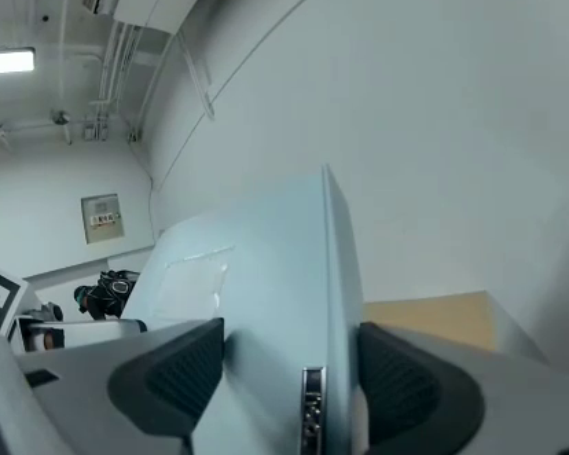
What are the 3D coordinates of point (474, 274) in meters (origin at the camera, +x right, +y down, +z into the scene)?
(0.569, 0.147, 0.486)

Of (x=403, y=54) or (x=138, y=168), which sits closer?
(x=403, y=54)

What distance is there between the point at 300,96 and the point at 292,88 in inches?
2.65

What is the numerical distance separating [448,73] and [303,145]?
588 millimetres

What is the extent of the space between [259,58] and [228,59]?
14.91 inches

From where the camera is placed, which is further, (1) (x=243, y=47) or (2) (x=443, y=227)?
(1) (x=243, y=47)

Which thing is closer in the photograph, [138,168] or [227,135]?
[227,135]

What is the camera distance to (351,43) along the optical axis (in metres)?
0.588

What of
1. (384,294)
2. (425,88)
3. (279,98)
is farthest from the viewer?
(279,98)

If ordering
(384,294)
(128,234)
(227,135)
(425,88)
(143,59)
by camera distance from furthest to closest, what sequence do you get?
(128,234) > (143,59) > (227,135) > (384,294) > (425,88)

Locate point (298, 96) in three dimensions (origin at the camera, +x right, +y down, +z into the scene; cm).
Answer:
(6.0, -55.8, 79.2)

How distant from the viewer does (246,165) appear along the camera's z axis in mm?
1107

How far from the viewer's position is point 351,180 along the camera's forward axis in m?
0.726

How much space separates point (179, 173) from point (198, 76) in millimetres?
863

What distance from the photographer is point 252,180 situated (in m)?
1.099

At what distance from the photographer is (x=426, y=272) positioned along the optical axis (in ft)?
1.962

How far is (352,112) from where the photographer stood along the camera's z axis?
661 mm

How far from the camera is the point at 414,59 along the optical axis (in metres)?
0.475

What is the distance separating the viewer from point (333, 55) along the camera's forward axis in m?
0.647

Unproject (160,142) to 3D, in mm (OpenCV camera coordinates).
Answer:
(-1374, -926, 1987)

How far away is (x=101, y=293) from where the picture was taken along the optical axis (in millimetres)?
1350

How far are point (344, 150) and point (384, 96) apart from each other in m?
0.233

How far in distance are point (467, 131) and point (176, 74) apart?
218.2 centimetres
